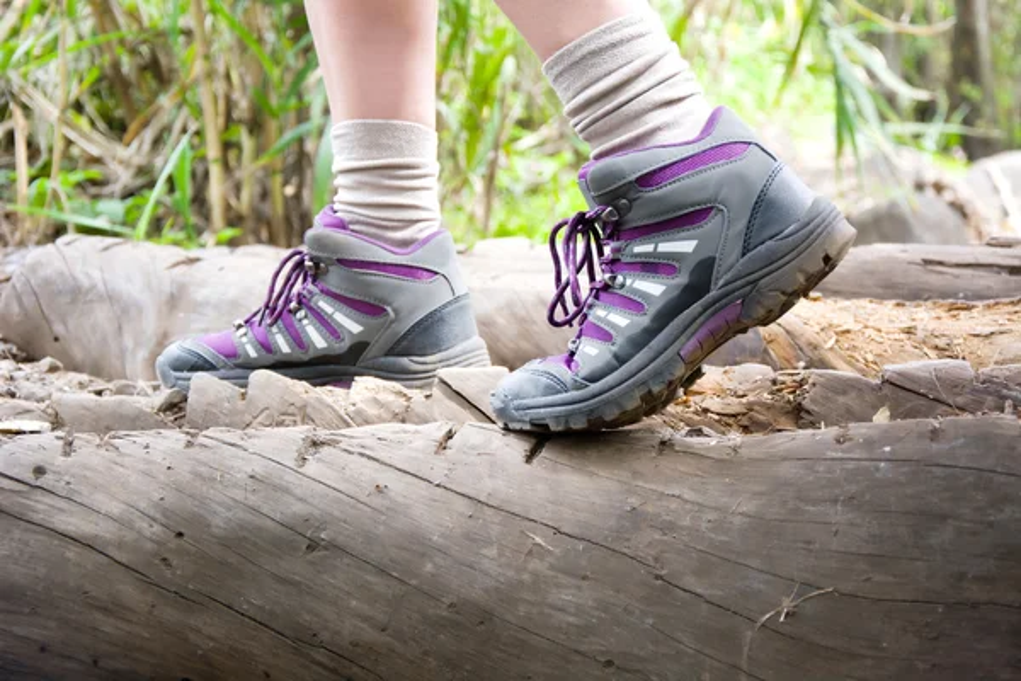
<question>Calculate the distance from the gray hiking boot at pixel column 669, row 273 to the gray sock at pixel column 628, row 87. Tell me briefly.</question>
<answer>The distance is about 5.2 in.</answer>
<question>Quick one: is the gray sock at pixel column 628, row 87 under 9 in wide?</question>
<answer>Yep</answer>
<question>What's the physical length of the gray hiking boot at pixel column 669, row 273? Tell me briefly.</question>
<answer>Around 10.2 in, longest side.</answer>
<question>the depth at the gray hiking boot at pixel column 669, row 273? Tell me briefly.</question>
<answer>Close to 44.9 in.</answer>
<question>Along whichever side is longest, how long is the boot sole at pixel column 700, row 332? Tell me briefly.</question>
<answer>Somewhere around 10.7 in.</answer>
